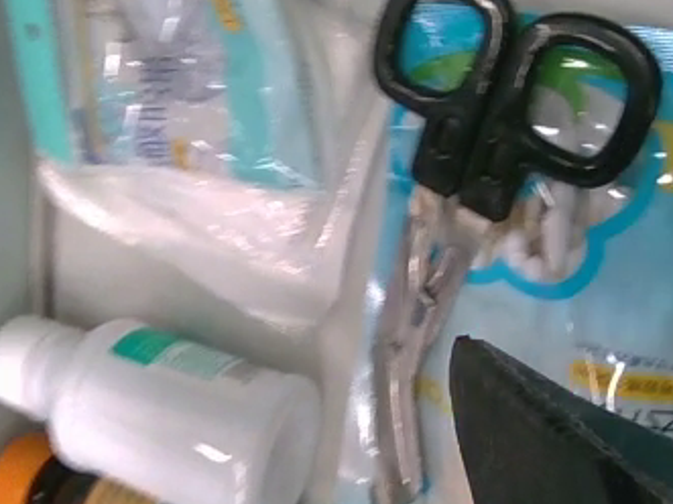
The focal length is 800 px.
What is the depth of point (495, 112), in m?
0.173
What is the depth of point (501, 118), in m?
0.172
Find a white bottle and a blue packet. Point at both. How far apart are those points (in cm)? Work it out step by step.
White bottle: at (210, 431), depth ≈ 20.5 cm
Blue packet: at (657, 289), depth ≈ 17.1 cm
Gap in the image plane ≈ 10.7 cm
Depth gap = 20.5 - 17.1 = 3.4 cm
Distance = √(gap in the image plane² + depth gap²) = √(10.7² + 3.4²) = 11.2 cm
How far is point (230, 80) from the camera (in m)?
0.183
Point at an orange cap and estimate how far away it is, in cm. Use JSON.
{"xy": [29, 452], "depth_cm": 26.1}
